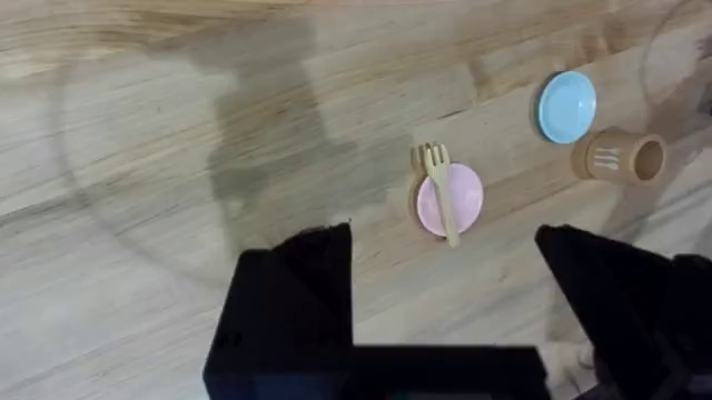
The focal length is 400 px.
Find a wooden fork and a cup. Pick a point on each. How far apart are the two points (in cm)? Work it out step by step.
Wooden fork: pixel (442, 190), depth: about 42.9 cm
Cup: pixel (620, 158), depth: about 45.0 cm
Offset across the image: about 20.6 cm
Depth offset = 45.0 - 42.9 = 2.1 cm
Straight-line distance = sqrt(offset across the image^2 + depth offset^2) = sqrt(20.6^2 + 2.1^2) = 20.7 cm
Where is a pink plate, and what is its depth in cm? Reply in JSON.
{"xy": [467, 199], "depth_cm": 44.4}
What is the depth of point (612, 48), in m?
0.469
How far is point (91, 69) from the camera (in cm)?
31.8
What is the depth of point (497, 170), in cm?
45.7
